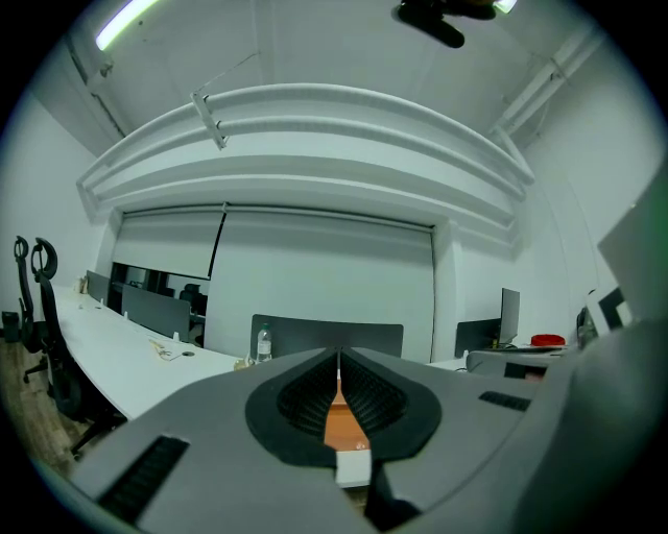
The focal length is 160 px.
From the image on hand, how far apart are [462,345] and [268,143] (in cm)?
203.0

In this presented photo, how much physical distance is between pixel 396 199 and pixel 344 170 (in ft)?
1.421

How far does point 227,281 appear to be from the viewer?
1051 millimetres

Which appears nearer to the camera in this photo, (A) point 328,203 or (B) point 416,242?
(A) point 328,203

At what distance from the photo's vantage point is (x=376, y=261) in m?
1.184

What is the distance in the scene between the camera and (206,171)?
3.175 ft

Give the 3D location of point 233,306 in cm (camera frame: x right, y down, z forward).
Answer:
(-75.7, 26.8, 102.0)

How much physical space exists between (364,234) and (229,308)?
117.8 cm

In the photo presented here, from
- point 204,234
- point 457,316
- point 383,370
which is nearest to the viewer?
point 383,370

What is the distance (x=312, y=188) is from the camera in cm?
101.0

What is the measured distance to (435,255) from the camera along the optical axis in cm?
123.8

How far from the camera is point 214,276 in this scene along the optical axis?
3.438 feet

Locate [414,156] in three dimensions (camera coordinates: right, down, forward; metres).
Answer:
(0.636, -0.923, 1.052)

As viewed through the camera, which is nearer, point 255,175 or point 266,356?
point 266,356

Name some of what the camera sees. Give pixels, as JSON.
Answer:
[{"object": "box", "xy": [341, 427]}]

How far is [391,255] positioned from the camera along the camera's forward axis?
3.964 feet

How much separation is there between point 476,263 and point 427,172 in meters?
0.863

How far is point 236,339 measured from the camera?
3.195 feet
